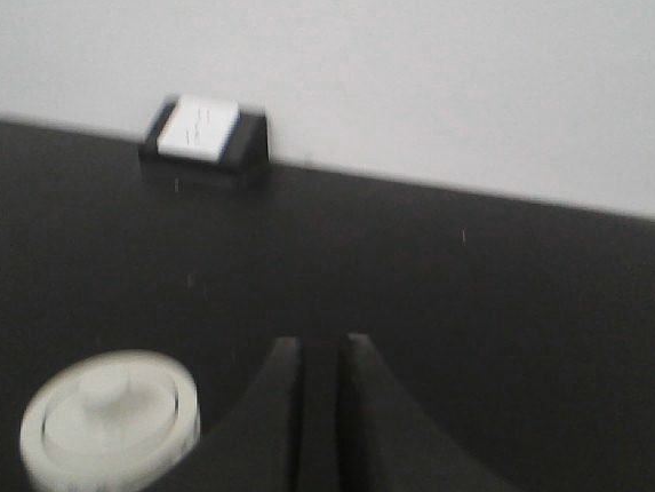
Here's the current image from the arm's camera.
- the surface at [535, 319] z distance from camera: 48 centimeters
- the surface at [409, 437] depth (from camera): 8 centimeters
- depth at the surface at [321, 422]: 38 centimeters
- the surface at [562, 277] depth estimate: 54 centimeters
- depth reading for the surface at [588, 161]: 65 centimeters
